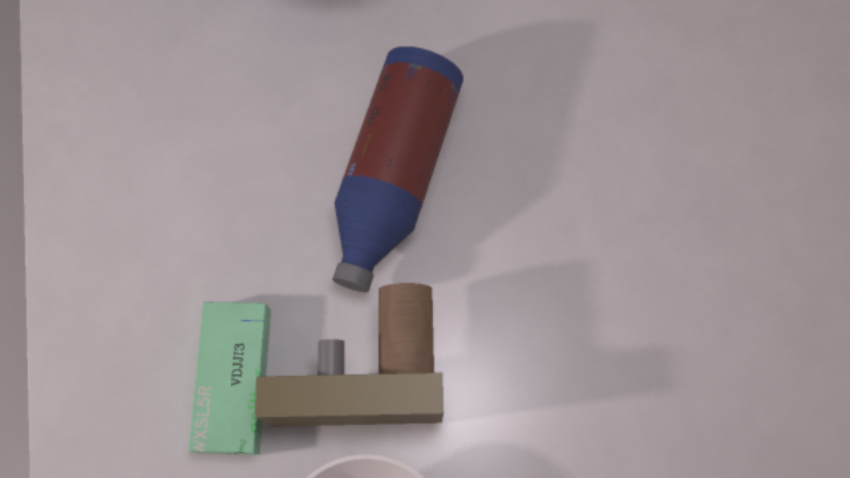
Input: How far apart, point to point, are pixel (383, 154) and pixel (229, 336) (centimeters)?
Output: 18
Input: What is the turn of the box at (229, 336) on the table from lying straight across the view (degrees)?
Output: 88
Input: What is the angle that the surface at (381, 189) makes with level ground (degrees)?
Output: 6
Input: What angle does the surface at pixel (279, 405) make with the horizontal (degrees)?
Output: 0
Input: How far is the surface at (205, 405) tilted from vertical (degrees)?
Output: 90
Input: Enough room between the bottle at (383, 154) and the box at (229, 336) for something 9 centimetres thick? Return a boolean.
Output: False
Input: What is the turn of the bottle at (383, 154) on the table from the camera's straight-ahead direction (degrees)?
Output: 18
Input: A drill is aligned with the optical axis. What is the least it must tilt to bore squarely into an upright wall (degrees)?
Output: 74
